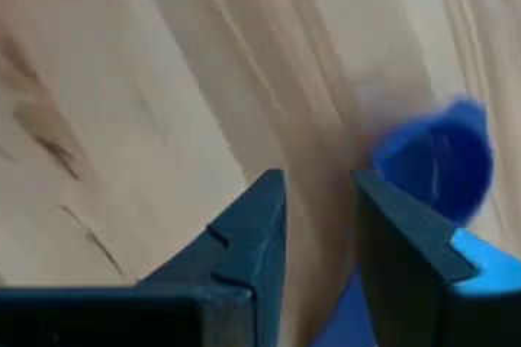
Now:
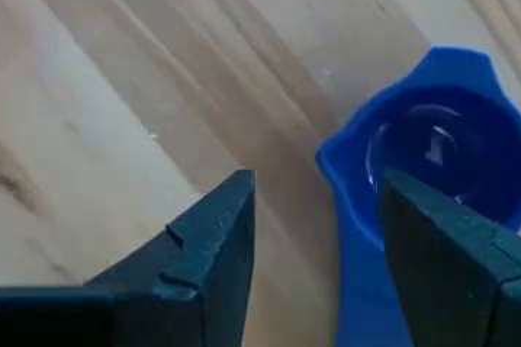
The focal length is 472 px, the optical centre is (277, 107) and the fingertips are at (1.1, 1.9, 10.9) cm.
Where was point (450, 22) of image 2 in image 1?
[447, 77]
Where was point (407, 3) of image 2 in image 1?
[427, 57]
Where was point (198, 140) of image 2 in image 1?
[257, 133]
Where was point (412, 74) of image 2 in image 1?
[444, 114]
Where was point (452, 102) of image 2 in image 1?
[450, 136]
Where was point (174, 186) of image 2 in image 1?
[229, 168]
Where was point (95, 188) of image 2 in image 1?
[150, 163]
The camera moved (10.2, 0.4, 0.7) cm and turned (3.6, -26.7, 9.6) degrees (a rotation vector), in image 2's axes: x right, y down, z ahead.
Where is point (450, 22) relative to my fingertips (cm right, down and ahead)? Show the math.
In image 1: (447, 77)
Lens distortion: small
Without the rotation = (447, 77) rotated by (-3.6, 26.7, -9.6) degrees = (762, 41)
Disparity in x = 762 - 450 = 312 px
Pixels from centre = 762 - 277 = 485 px
Depth = (focal length × move right - pixels from centre × move ahead) / disparity = (472 × 10.2 - 485 × 0.7) / 312 = (4814.4 - 339.5) / 312 = 4474.9 / 312 = 14.3 cm
Right of the camera = (x - centre x) × depth / focal length = (450 - 277) × 14.3 / 472 = 5.2 cm
Down from the camera = (y - centre y) × depth / focal length = (22 - 107) × 14.3 / 472 = -2.6 cm
Offset = (right, down, depth) - fingertips = (5.2, -2.6, 14.3) - (1.1, 1.9, 10.9) = (4.1, -4.5, 3.4) cm
Between the fingers? no
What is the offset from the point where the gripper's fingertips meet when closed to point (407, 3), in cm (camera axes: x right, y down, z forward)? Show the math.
In image 1: (427, 57)
Lens distortion: small
Without the rotation = (427, 57) rotated by (-3.6, 26.7, -9.6) degrees = (721, 22)
Disparity in x = 721 - 407 = 314 px
Pixels from centre = 721 - 277 = 444 px
Depth = (focal length × move right - pixels from centre × move ahead) / disparity = (472 × 10.2 - 444 × 0.7) / 314 = (4814.4 - 310.8) / 314 = 4503.6 / 314 = 14.3 cm
Right of the camera = (x - centre x) × depth / focal length = (407 - 277) × 14.3 / 472 = 3.9 cm
Down from the camera = (y - centre y) × depth / focal length = (3 - 107) × 14.3 / 472 = -3.2 cm
Offset = (right, down, depth) - fingertips = (3.9, -3.2, 14.3) - (1.1, 1.9, 10.9) = (2.8, -5.1, 3.4) cm
Between the fingers? no
